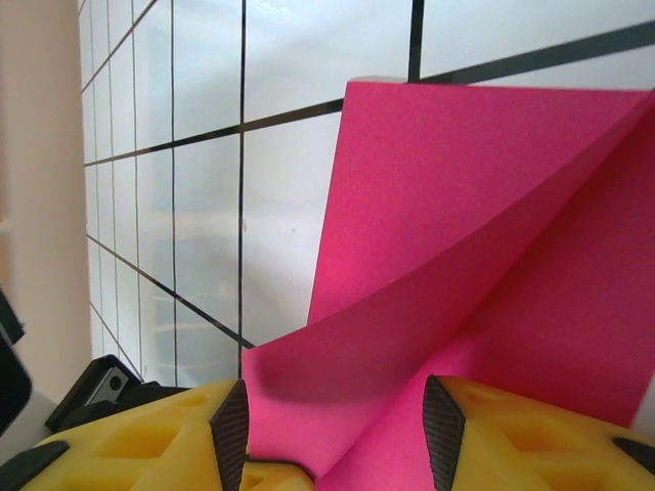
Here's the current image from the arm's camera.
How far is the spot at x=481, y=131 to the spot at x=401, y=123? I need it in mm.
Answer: 25 mm
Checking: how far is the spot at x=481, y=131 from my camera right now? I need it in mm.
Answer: 89 mm
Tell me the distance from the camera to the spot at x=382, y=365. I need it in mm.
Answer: 104 mm
